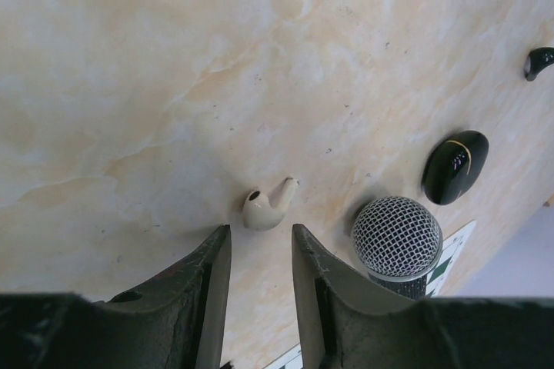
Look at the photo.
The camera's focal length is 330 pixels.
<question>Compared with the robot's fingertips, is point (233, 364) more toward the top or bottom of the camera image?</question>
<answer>Bottom</answer>
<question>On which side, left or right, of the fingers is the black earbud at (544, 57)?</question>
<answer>Right</answer>
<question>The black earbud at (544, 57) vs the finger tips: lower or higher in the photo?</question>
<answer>Higher</answer>
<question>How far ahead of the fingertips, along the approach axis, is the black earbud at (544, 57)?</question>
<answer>13.0 centimetres</answer>
